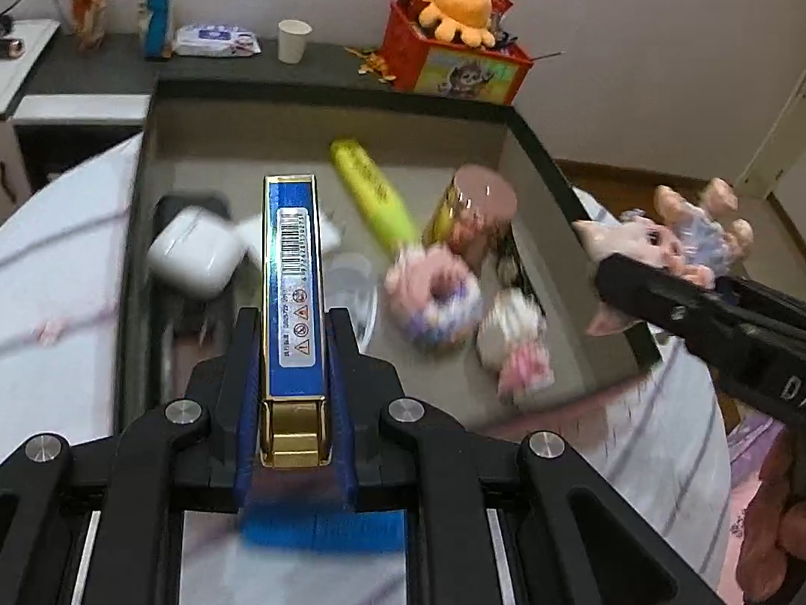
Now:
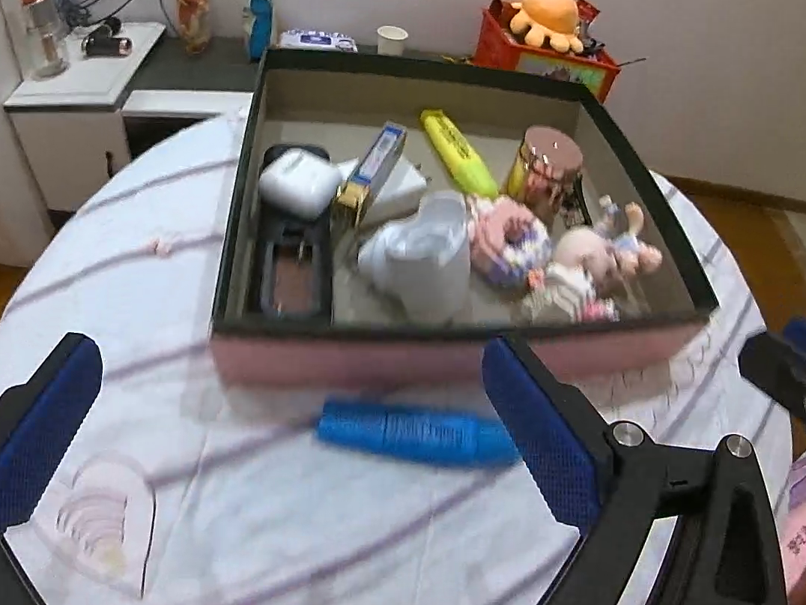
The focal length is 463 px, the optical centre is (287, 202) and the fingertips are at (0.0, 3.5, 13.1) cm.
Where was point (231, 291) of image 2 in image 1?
[128, 393]
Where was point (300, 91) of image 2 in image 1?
[195, 124]
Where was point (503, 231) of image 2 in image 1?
[429, 285]
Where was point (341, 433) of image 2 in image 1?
[269, 540]
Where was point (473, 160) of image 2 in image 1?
[391, 203]
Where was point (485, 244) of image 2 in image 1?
[407, 297]
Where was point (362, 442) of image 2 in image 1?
[292, 545]
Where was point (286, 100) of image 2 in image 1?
[180, 134]
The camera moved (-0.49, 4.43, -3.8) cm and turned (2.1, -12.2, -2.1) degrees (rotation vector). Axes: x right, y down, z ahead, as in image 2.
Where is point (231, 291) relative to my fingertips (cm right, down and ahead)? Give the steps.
Same point in image 1: (128, 393)
Lens distortion: too large to triangulate
Depth ≈ 20.6 cm
Right of the camera = (x − centre x) × depth / focal length = (231 − 287) × 20.6 / 463 = -2.5 cm
Down from the camera = (y − centre y) × depth / focal length = (291 − 202) × 20.6 / 463 = 4.0 cm
From the fingertips = (right, down, depth) − fingertips = (-2.5, 4.0, 20.6) − (0.0, 3.5, 13.1) = (-2.5, 0.5, 7.5) cm
Between the fingers? no
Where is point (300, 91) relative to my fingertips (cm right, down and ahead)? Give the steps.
Same point in image 1: (195, 124)
Lens distortion: small
Corrected for the turn = (195, 124) rotated by (-2.1, 12.2, 2.1) degrees = (298, 141)
Parallax in y = 141 − 91 = 50 px
Pixels from centre = 141 − 202 = -61 px
Depth = (focal length × move down − pixels from centre × move ahead) / parallax = (463 × 4.43 − (-61) × (-3.8)) / 50 = (2051.09 − 231.8) / 50 = 1819.29 / 50 = 36.4 cm
Right of the camera ≈ 1.0 cm
Down from the camera ≈ -8.9 cm
From the fingertips = (right, down, depth) − fingertips = (1.0, -8.9, 36.4) − (0.0, 3.5, 13.1) = (1.0, -12.4, 23.3) cm
Between the fingers? no
